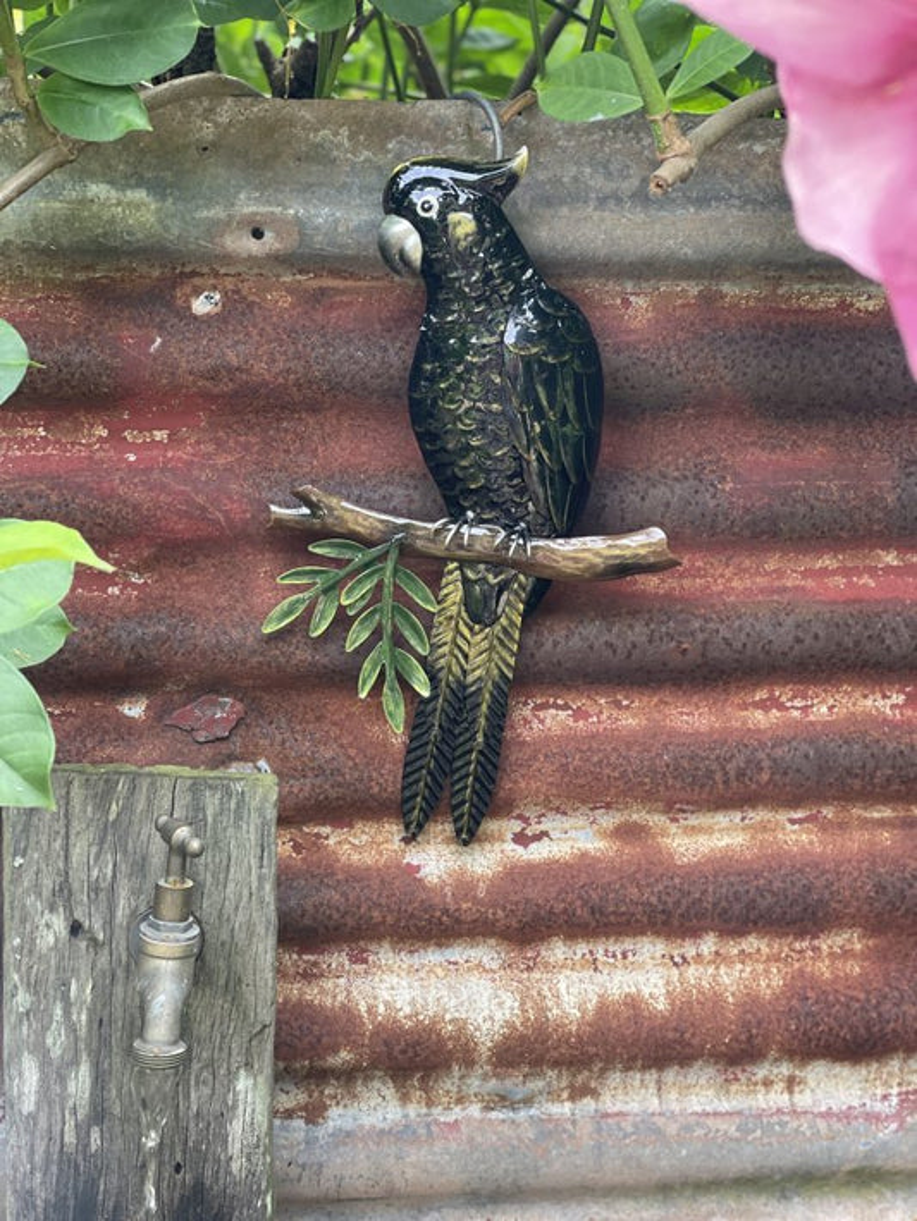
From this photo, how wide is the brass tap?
1.4 inches.
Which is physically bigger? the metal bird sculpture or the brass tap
The metal bird sculpture.
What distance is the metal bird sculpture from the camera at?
47.2 inches.
